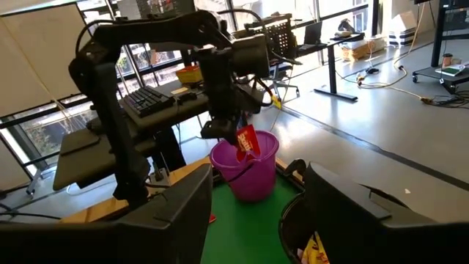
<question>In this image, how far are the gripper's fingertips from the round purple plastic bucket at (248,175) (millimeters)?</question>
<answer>415 mm</answer>
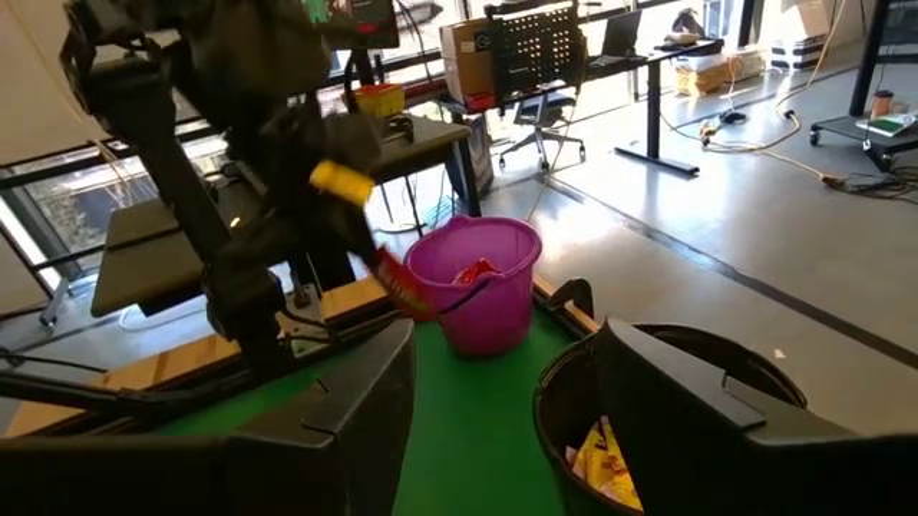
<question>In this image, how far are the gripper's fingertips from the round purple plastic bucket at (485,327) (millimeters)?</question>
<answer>438 mm</answer>
